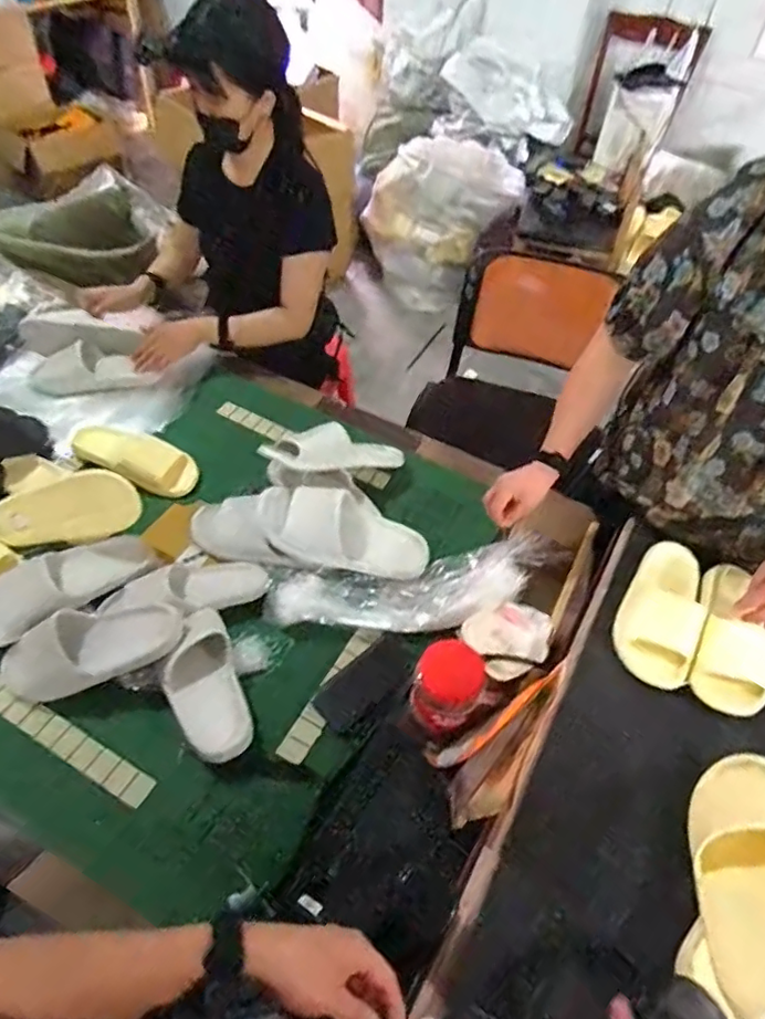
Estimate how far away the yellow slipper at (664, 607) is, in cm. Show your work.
Opposite edges: (683, 546), (641, 682)
True size across the line of sight: about 21.2 cm
Apparent size = sqrt((683 - 641)^2 + (682 - 546)^2) = 142 px
Focal length: about 620 px
Distance from the camera = focal length * true size / apparent size = 620 * 21.2 / 142 = 92.6 cm
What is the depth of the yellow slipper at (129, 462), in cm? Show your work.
Opposite edges: (78, 430), (196, 486)
True size across the line of sight: about 24.9 cm
Apparent size = sqrt((196 - 78)^2 + (486 - 430)^2) = 131 px
Distance from the camera = focal length * true size / apparent size = 620 * 24.9 / 131 = 117.8 cm
